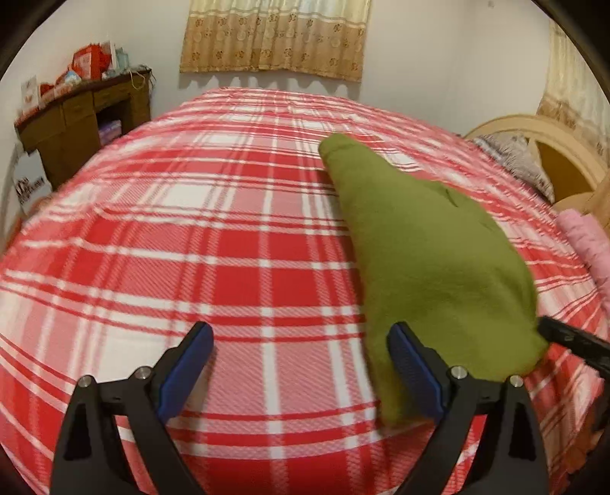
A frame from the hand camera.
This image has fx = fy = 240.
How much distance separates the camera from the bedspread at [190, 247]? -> 18.5 cm
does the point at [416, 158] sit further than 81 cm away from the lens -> nope
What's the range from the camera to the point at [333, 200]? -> 26.7 cm
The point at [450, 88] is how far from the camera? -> 149.5 cm
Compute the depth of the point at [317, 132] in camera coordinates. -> 46.6 cm
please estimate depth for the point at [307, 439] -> 10.1 cm
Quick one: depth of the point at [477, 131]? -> 125.5 cm
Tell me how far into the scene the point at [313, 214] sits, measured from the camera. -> 24.2 cm
